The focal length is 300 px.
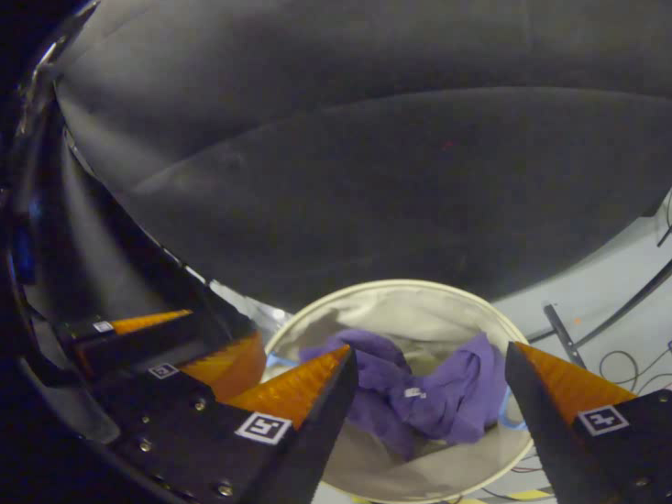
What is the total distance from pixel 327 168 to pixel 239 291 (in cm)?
47.5

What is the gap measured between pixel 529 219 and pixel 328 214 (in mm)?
387

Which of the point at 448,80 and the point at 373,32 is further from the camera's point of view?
the point at 448,80

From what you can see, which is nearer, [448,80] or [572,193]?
[448,80]

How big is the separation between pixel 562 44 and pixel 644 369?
970mm

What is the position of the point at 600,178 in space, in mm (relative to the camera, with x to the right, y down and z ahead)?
(483, -157, 365)

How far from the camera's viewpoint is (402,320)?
482 millimetres

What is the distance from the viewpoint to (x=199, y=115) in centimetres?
35.8

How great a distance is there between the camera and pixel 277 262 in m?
0.621

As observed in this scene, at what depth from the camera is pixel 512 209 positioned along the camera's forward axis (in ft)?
1.503

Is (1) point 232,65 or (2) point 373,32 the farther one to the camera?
(1) point 232,65

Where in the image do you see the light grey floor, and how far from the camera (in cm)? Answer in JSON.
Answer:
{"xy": [658, 324], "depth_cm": 45.5}

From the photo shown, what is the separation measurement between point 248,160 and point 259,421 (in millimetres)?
418

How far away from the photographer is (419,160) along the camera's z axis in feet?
1.302

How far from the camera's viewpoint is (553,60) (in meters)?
0.220

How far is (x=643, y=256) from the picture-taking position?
0.597 metres

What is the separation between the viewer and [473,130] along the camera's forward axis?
1.119 ft

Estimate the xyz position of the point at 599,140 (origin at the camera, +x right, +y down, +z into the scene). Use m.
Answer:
(0.415, -0.211, 0.300)
